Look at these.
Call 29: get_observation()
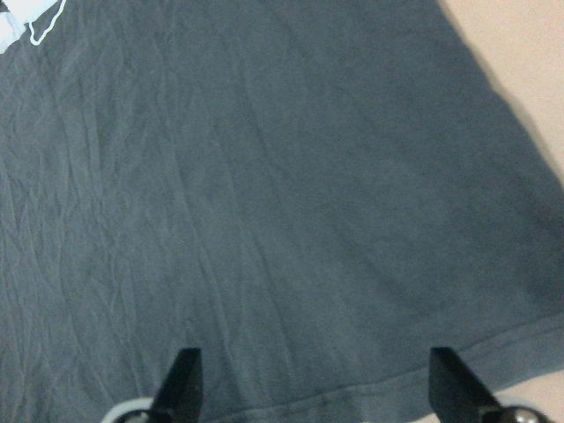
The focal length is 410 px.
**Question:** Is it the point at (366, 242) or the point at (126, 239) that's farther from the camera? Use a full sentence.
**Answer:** Between the point at (366, 242) and the point at (126, 239), the more distant from the lens is the point at (126, 239).

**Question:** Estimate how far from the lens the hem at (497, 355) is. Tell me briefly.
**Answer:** The hem at (497, 355) is at a depth of 200 mm.

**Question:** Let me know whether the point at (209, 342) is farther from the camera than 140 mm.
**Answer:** Yes.

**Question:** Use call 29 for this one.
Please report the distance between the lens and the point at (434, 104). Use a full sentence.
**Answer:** The point at (434, 104) lies at roughly 219 mm from the camera.

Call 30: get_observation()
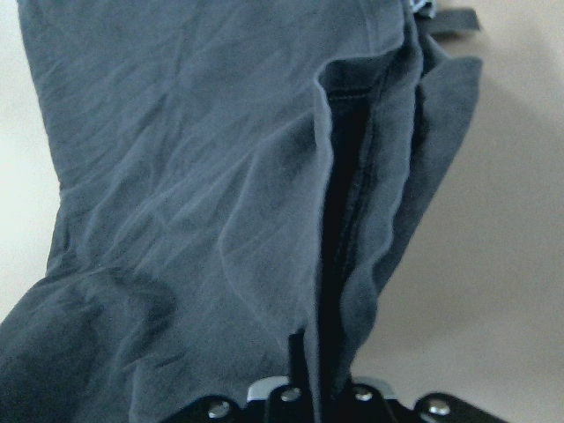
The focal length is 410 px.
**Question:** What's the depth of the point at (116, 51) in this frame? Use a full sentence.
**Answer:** The range from the camera to the point at (116, 51) is 327 mm.

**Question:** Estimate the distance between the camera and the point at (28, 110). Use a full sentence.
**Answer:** The z-distance from the camera to the point at (28, 110) is 417 mm.

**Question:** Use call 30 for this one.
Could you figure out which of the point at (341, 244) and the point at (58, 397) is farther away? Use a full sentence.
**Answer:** Given the point at (341, 244) and the point at (58, 397), the farther one from the lens is the point at (58, 397).

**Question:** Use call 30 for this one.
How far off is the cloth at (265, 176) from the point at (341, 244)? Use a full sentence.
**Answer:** The distance of the point at (341, 244) from the cloth at (265, 176) is about 61 mm.

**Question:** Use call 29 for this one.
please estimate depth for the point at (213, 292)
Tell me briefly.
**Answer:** The depth of the point at (213, 292) is 274 mm.

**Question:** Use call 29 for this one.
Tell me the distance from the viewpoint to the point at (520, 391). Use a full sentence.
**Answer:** The point at (520, 391) lies at roughly 196 mm from the camera.

